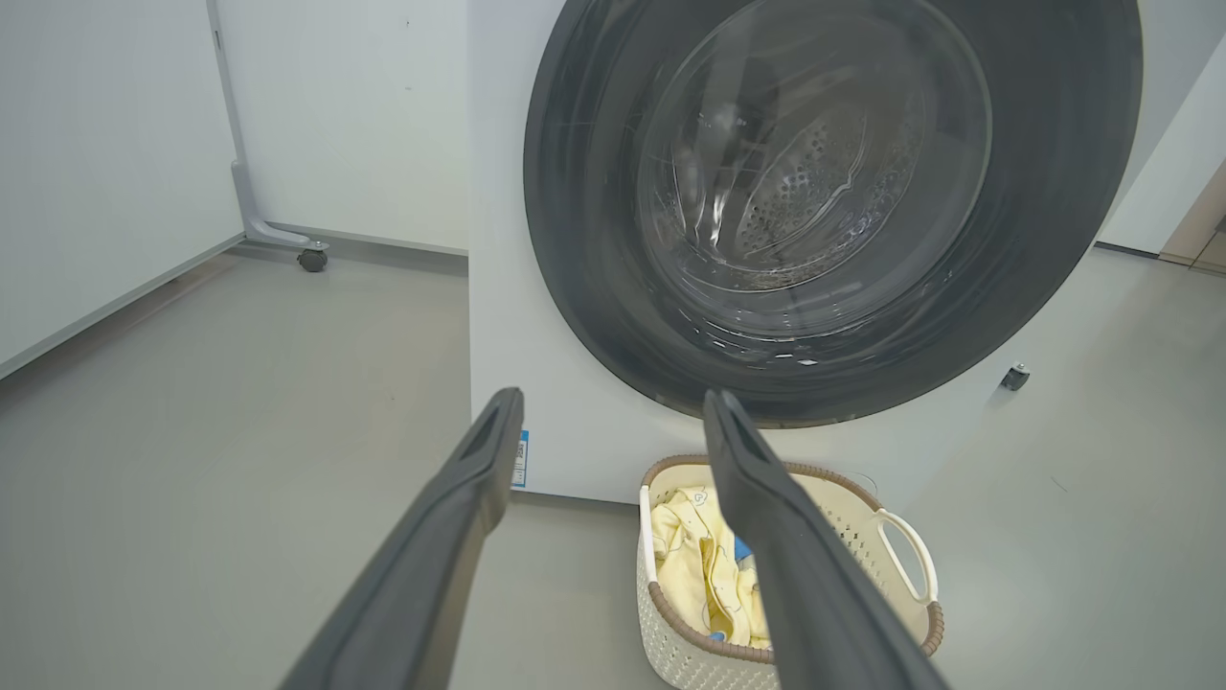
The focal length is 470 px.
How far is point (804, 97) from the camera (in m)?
0.396
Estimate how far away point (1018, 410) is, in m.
1.044
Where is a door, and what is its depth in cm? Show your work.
Position in the image: (575, 241)
Endpoints: (527, 214), (1106, 214)
Size in the image = 1106 - 527 = 579 px
Physical size ≈ 47.4 cm
Depth = focal length * physical size / size in the image = 470 * 47.4 / 579 = 38.5 cm
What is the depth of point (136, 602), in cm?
46.6
